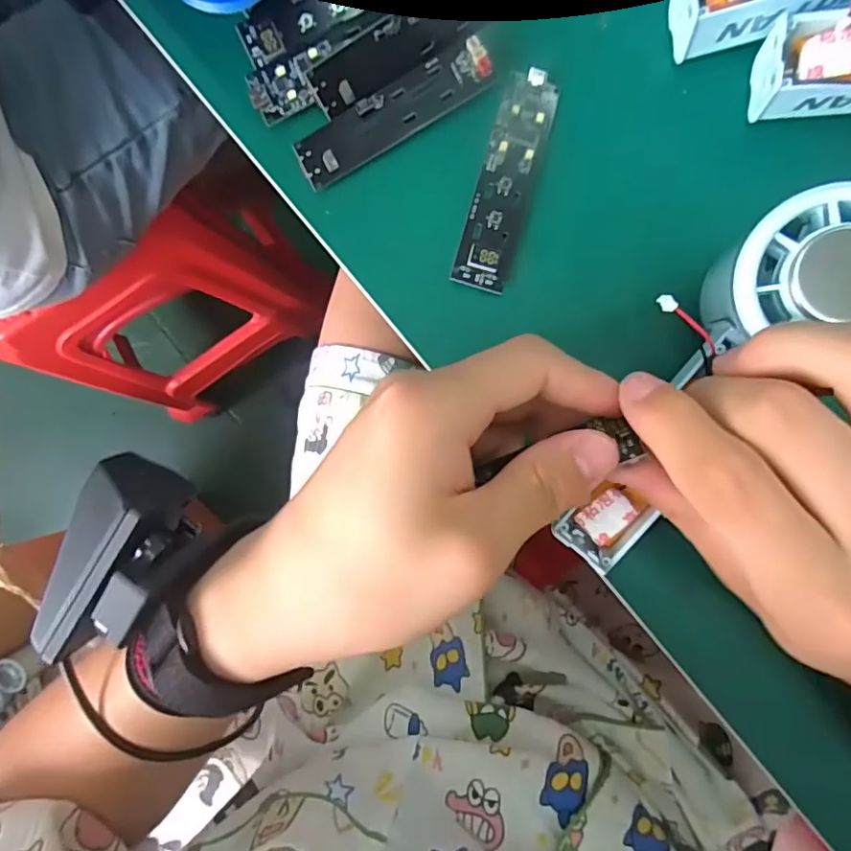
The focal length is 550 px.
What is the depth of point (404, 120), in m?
0.23
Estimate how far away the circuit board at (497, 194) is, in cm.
23.2
